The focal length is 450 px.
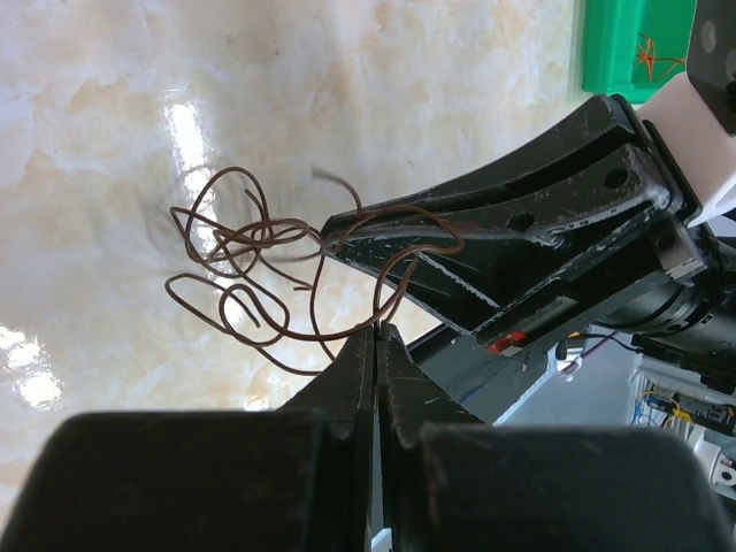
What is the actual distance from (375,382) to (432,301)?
0.109 m

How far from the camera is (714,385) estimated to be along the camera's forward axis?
9.75 inches

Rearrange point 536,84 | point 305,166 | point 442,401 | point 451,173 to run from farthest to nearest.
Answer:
point 536,84
point 451,173
point 305,166
point 442,401

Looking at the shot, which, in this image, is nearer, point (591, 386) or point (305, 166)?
point (305, 166)

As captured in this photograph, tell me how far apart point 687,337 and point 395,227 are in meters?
0.148

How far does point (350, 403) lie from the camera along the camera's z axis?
0.083 metres

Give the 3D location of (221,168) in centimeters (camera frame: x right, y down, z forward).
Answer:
(-6.8, -4.8, 20.1)

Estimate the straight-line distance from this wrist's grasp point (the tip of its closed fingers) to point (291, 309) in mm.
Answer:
106

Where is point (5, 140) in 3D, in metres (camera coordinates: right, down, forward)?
(-0.122, -0.045, 0.148)

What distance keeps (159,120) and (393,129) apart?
135 mm

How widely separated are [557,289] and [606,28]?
0.327m

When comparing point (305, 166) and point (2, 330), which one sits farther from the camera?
point (305, 166)

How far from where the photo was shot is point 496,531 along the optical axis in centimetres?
2.9

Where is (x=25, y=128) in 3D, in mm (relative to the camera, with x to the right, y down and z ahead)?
(-118, -50, 151)

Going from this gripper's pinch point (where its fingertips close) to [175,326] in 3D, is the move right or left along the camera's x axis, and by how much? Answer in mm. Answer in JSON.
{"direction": "left", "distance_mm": 90}

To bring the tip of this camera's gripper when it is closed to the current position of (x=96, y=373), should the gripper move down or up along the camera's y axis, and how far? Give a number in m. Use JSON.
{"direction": "down", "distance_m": 0.020}

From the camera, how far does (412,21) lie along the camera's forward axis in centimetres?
26.0

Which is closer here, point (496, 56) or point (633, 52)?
point (496, 56)

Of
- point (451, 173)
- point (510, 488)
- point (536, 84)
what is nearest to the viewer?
point (510, 488)

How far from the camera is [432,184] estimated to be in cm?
30.4

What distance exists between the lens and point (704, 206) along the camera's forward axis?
148mm

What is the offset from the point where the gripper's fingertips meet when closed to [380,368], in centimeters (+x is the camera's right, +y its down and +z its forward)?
(0.0, 0.2, -4.5)

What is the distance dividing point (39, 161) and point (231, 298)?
0.308 ft

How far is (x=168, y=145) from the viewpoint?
0.183m

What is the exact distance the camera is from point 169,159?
0.605 ft

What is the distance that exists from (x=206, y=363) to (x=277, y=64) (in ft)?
0.478

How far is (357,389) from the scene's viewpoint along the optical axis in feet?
0.295
